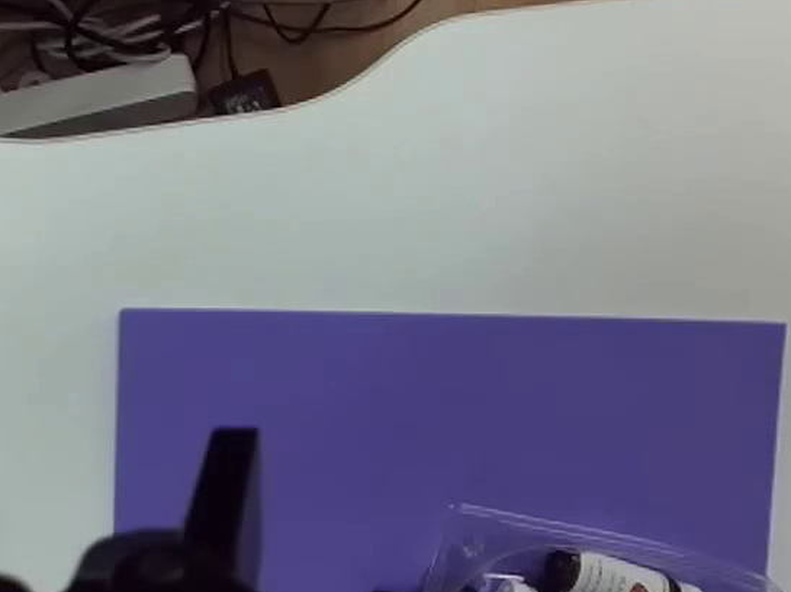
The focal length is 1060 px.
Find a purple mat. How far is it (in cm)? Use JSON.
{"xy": [465, 411], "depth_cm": 49.6}
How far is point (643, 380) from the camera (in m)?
0.515
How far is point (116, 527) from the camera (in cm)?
46.5
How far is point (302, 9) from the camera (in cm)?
131.1
